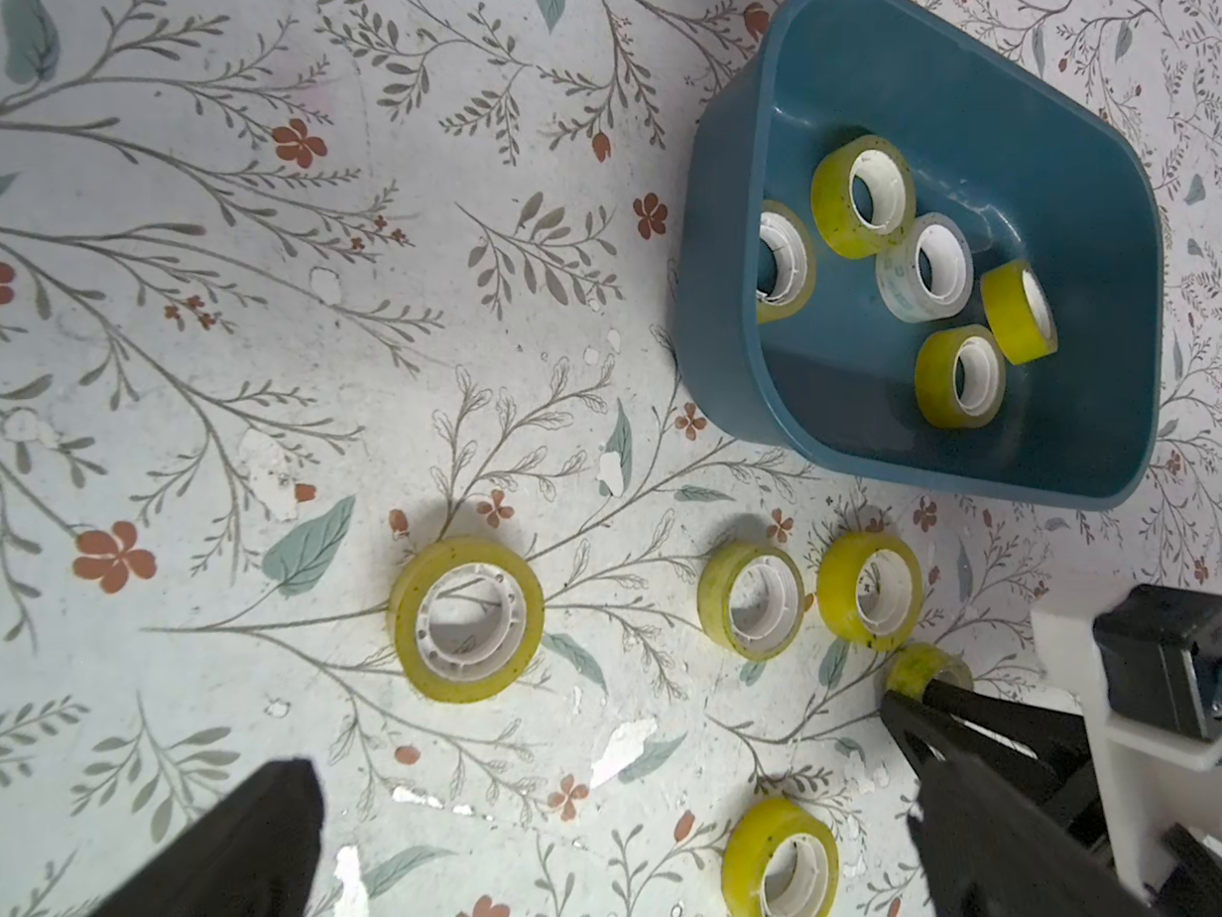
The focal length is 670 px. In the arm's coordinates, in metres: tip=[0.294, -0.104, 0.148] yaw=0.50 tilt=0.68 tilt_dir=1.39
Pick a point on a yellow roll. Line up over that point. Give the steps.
Yellow roll: pixel (468, 598)
Where the gripper would land: (443, 598)
Offset right in the picture: about 0.008 m
Offset up in the picture: about -0.001 m
Picture right, in the arm's axes = (cos(yaw), sin(yaw)) = (cos(0.50), sin(0.50)) = (0.878, 0.479)
Picture up, in the arm's axes = (-sin(yaw), cos(yaw)) = (-0.479, 0.878)
Move = offset right * picture right + offset up * picture up = 0.008 * (0.878, 0.479) + (-0.001) * (-0.479, 0.878) = (0.008, 0.003) m
Target = tip + move = (0.294, -0.104) + (0.008, 0.003) = (0.302, -0.101) m
Length of the move = sqrt(0.008^2 + 0.003^2) = 0.009 m
Lined up before moving (within 0.02 m)? 0.009 < 0.02, so yes
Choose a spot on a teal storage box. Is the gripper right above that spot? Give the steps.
Teal storage box: pixel (865, 65)
Where the gripper would land: (443, 598)
Offset right in the picture: about 0.166 m
Offset up in the picture: about 0.197 m
Picture right, in the arm's axes = (cos(yaw), sin(yaw)) = (cos(0.50), sin(0.50)) = (0.878, 0.479)
Picture up, in the arm's axes = (-sin(yaw), cos(yaw)) = (-0.479, 0.878)
Move = offset right * picture right + offset up * picture up = 0.166 * (0.878, 0.479) + 0.197 * (-0.479, 0.878) = (0.051, 0.252) m
Target = tip + move = (0.294, -0.104) + (0.051, 0.252) = (0.345, 0.148) m
Length of the move = sqrt(0.051^2 + 0.252^2) = 0.257 m
Lined up (within 0.02 m)? 0.257 >= 0.02, so no
